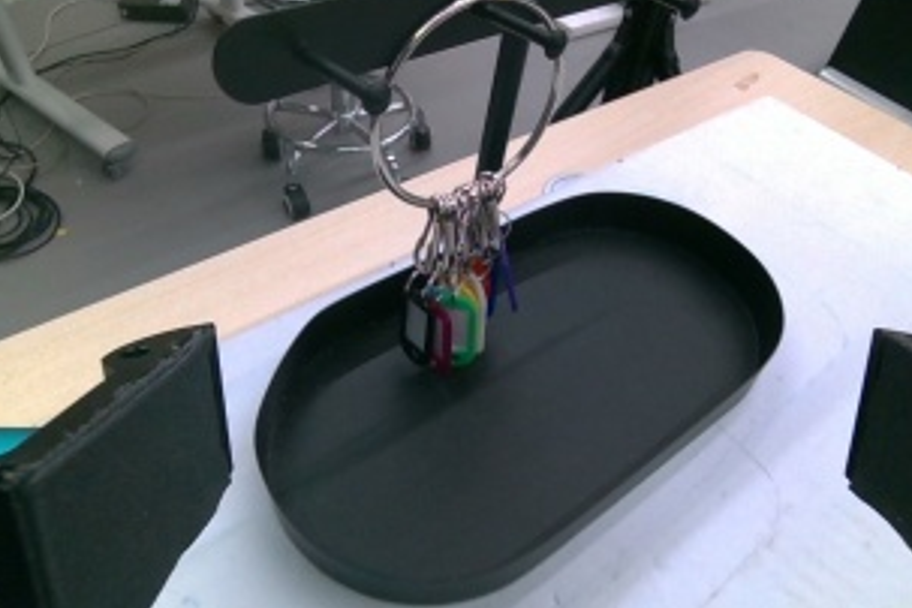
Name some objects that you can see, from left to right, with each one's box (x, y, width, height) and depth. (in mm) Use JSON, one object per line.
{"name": "black oval tray", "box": [256, 193, 527, 409], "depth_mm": 380}
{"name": "colorful key tag", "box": [400, 277, 36, 90], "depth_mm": 311}
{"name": "colorful key tag", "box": [427, 298, 27, 75], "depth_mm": 309}
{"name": "colorful key tag", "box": [433, 286, 49, 81], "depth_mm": 307}
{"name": "colorful key tag", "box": [458, 271, 30, 84], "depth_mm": 309}
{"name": "colorful key tag", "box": [470, 256, 24, 42], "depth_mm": 310}

